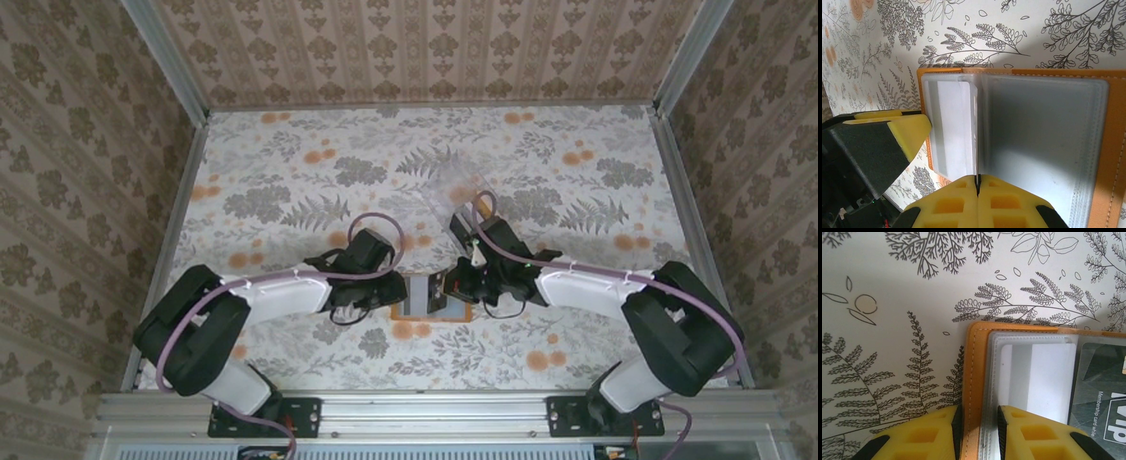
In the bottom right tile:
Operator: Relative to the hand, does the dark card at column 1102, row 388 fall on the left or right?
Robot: Right, I think.
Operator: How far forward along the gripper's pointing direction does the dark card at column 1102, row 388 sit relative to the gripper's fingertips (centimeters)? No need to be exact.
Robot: Roughly 2 cm.
